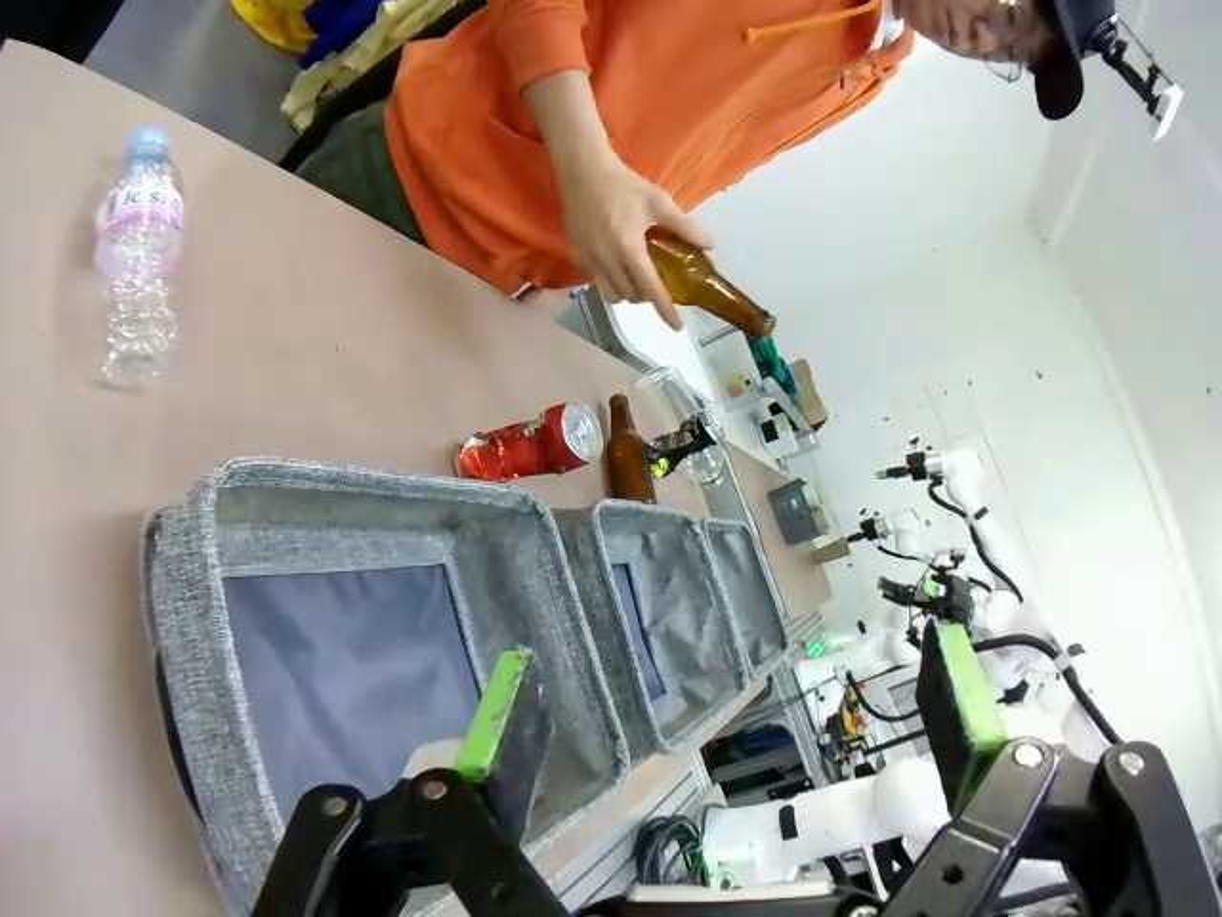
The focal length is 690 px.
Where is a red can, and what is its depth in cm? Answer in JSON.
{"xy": [562, 440], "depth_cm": 52.9}
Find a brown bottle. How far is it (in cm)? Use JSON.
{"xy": [684, 256], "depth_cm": 58.0}
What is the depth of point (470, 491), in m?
0.436
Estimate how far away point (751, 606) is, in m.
1.089
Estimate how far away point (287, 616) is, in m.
0.352
